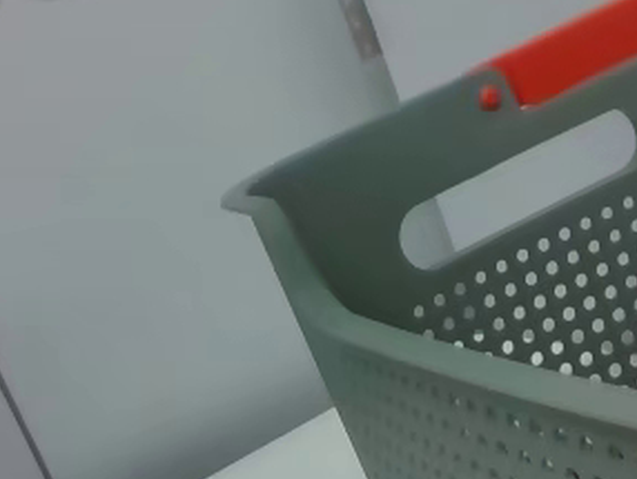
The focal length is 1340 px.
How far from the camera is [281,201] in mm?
491

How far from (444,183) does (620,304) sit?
3.70 inches

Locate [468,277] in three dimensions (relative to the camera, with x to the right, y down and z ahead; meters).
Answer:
(0.059, 0.015, 0.531)

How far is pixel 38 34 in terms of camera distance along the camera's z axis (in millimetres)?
773

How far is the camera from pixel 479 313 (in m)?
0.534

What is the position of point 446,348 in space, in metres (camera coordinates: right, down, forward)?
(0.032, 0.027, 0.338)

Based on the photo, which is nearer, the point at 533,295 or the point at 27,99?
the point at 533,295

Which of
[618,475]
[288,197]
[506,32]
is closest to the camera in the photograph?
[618,475]

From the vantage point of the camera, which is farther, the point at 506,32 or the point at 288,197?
the point at 506,32

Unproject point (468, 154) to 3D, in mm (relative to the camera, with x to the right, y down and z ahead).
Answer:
(58, -32, 524)

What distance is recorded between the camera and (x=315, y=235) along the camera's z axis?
49.9cm

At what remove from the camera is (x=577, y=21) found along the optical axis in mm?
535

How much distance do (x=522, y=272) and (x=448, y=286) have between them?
32 millimetres

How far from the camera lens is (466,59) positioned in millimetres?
738

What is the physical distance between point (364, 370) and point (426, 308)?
4.90 inches

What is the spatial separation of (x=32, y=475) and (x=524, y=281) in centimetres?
38.9

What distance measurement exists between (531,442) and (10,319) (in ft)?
1.733

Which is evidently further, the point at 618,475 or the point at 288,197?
the point at 288,197

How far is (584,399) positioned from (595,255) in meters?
0.278

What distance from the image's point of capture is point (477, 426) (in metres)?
0.340

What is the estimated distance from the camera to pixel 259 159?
82.8 centimetres

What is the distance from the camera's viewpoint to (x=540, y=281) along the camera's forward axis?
0.542 meters

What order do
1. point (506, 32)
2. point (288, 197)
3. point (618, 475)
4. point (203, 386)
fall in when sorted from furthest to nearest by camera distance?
point (203, 386)
point (506, 32)
point (288, 197)
point (618, 475)
